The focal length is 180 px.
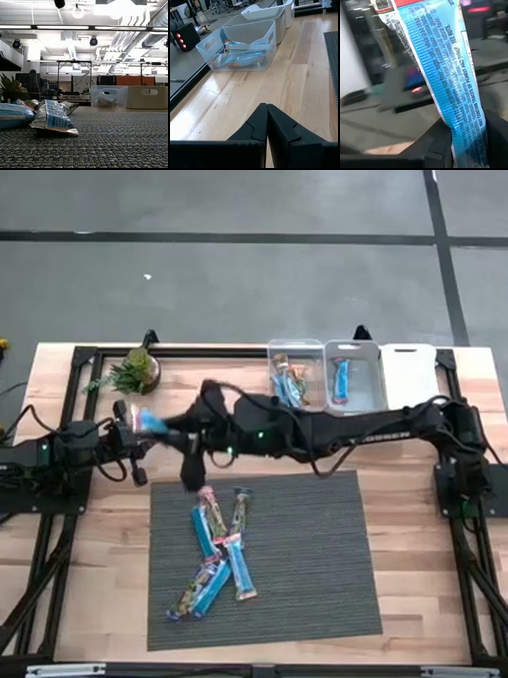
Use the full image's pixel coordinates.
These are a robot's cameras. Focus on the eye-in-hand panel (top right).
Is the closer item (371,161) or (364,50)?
(371,161)

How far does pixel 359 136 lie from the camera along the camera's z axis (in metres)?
2.361

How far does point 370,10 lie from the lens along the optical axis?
10.551 ft

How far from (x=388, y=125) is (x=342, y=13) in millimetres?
2002

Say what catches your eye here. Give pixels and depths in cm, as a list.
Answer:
- light blue granola bar (438, 52): 7.2 cm
- wrapper (464, 115): 7.7 cm

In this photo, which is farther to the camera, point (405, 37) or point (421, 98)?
point (421, 98)

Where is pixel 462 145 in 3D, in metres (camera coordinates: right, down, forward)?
(0.018, 0.029, 0.080)

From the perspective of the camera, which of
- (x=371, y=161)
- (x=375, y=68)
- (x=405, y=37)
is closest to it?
(x=371, y=161)

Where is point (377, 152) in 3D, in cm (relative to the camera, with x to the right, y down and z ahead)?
(-15.6, 23.2, 62.5)

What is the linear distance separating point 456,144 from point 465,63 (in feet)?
0.122

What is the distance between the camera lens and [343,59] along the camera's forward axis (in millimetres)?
3317

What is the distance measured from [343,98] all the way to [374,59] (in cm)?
91.2

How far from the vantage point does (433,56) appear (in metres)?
0.072

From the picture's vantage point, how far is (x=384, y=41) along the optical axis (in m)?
3.440

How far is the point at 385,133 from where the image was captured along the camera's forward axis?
224.8cm

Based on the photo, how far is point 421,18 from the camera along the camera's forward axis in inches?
2.77

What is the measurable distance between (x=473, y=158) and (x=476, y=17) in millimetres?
824

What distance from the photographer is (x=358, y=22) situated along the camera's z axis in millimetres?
3257
